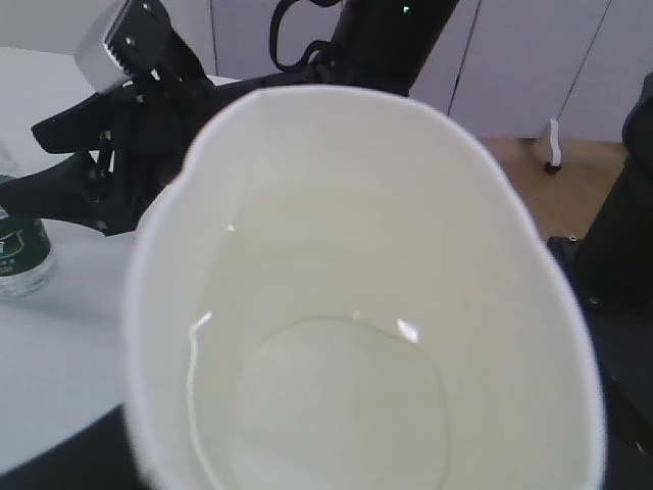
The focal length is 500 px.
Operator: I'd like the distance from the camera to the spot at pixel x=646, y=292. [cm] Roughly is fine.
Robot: That's 41 cm.
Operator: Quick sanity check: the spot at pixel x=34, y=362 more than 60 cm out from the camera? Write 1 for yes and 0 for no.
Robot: 0
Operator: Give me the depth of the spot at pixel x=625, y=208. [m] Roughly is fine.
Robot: 0.38 m or so.
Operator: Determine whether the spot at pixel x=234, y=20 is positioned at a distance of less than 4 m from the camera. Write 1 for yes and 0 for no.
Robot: 1
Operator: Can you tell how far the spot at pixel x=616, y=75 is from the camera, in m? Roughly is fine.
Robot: 1.93 m or so.
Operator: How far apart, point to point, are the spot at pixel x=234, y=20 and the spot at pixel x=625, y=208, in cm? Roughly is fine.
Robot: I get 139 cm.
